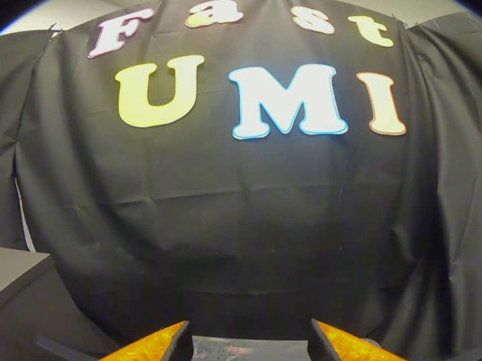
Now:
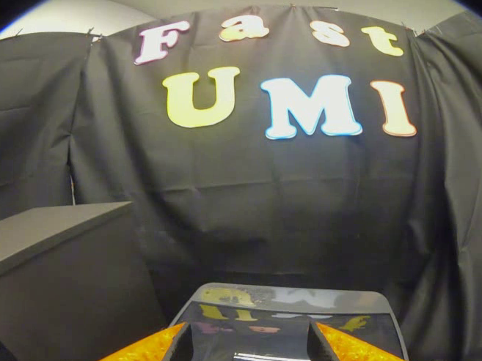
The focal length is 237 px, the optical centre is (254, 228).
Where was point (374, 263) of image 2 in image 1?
[356, 276]
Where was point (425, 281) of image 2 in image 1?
[410, 290]
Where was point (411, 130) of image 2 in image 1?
[400, 128]
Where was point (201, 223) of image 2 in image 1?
[160, 240]
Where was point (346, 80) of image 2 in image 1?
[330, 71]
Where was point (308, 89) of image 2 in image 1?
[285, 80]
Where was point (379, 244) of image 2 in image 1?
[362, 256]
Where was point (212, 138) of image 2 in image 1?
[169, 138]
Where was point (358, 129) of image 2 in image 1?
[342, 127]
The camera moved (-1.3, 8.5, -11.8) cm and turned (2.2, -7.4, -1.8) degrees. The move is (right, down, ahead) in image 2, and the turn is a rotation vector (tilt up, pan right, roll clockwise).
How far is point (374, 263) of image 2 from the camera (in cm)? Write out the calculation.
Match in image 1: (356, 276)
Lens distortion: too large to triangulate
Depth ~ 85.8 cm
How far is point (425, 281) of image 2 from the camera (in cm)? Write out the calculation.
Match in image 1: (410, 290)
Lens distortion: too large to triangulate
Depth ~ 80.7 cm
